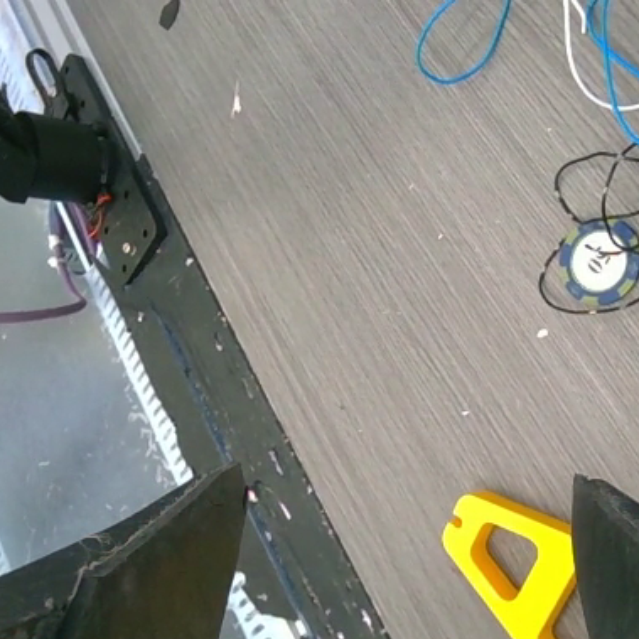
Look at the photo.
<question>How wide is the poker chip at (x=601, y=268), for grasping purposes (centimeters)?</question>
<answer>3.6 cm</answer>
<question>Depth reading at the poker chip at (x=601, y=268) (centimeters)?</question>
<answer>33.2 cm</answer>
